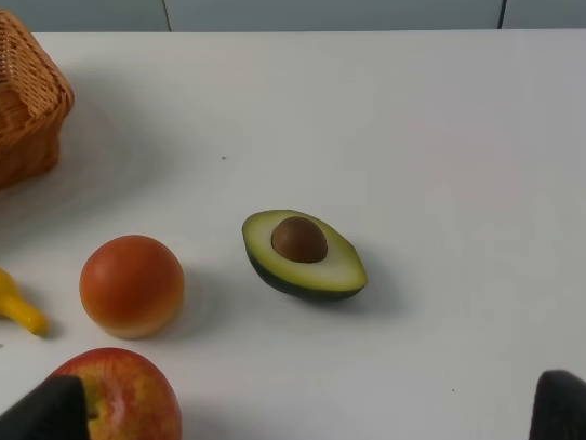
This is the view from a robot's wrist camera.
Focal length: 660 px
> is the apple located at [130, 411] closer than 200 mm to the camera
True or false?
false
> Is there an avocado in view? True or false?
true
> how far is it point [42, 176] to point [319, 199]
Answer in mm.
approximately 232 mm
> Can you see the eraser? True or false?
false
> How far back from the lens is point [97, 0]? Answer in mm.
approximately 817 mm
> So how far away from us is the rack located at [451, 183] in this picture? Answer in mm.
This image doesn't seem to have a rack in it.
